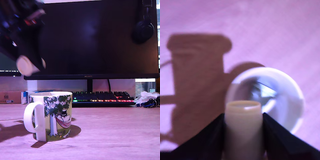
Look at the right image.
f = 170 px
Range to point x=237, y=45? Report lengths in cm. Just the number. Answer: 27.3
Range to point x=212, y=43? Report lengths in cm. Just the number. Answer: 26.8
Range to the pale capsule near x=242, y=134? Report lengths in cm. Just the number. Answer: 10.4
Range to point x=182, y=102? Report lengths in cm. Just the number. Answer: 24.9
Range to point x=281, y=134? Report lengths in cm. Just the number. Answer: 9.2
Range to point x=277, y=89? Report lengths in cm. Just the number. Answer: 22.9
